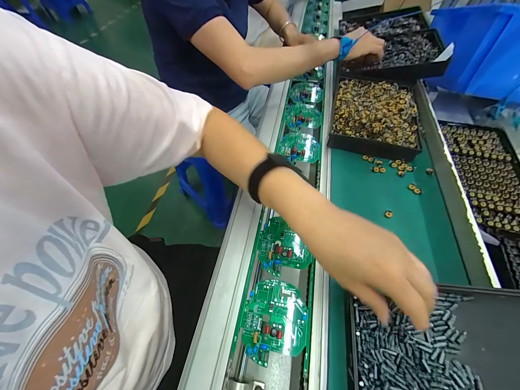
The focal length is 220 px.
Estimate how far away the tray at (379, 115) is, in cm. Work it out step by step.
Endpoints: (331, 120), (418, 120)
Physical span ≈ 18.8 cm
Span in pixels = 418 − 331 = 87 px
Distance from the camera = focal length × physical span ÷ span in pixels = 220 × 18.8 ÷ 87 = 47.5 cm
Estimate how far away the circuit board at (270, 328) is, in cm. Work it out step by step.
Endpoints: (266, 279), (266, 366)
Physical span ≈ 11.3 cm
Span in pixels = 366 − 279 = 87 px
Distance from the camera = focal length × physical span ÷ span in pixels = 220 × 11.3 ÷ 87 = 28.6 cm
